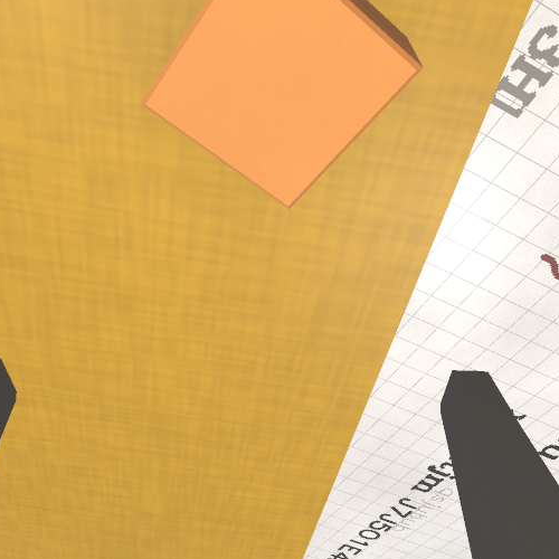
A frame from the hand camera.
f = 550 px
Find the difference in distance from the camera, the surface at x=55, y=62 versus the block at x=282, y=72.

2.6 centimeters

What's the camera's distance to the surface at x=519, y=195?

15.9 centimeters

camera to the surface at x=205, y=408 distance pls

22.4 centimeters

